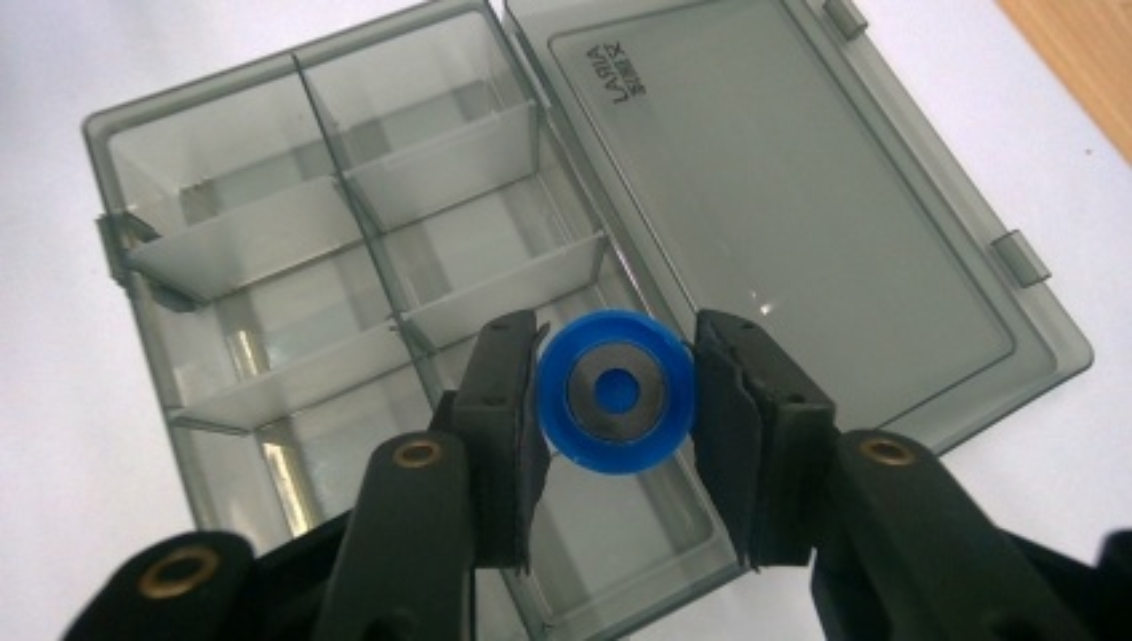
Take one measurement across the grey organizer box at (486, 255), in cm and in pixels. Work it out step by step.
True size ≈ 28.0 cm
Edges: (134, 308), (968, 183)
Size in the image = √((968 - 134)² + (308 - 183)²) = 843 px
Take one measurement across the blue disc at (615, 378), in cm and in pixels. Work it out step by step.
True size ≈ 2.6 cm
Edges: (615, 311), (615, 474)
Size in the image = 474 - 311 = 163 px
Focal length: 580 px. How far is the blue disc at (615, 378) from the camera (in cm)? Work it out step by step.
Depth = focal length × true size / size in the image = 580 × 2.6 / 163 = 9.3 cm
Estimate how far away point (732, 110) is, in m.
0.22
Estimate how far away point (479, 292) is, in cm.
16.5
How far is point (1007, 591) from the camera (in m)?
0.04
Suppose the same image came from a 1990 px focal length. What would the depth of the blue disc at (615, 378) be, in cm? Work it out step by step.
Depth = focal length × true size / size in the image = 1990 × 2.6 / 163 = 31.7 cm
